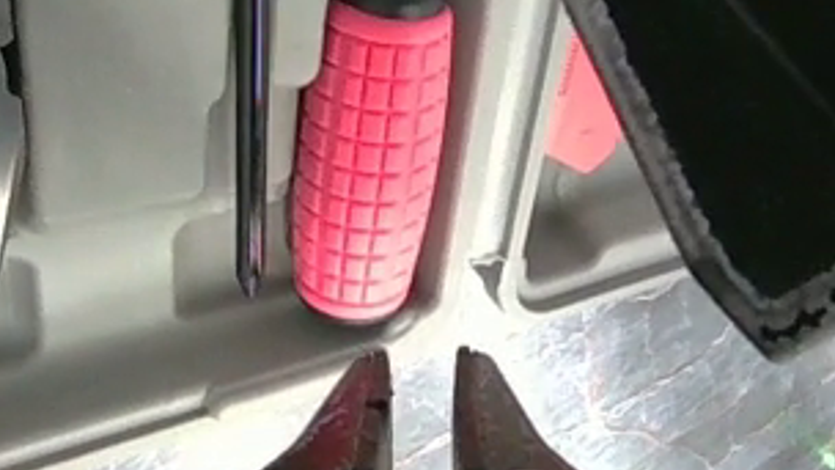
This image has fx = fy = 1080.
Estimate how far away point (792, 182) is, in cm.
7.6
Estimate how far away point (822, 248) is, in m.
0.074
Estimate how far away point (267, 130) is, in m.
0.162
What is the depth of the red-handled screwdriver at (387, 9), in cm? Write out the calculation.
Physical span ≈ 1.8 cm
Endpoints: (331, 2), (451, 17)
Span in pixels = √((451 - 331)² + (17 - 2)²) = 121 px
Distance = focal length × physical span / span in pixels = 1080 × 1.8 / 121 = 16.1 cm
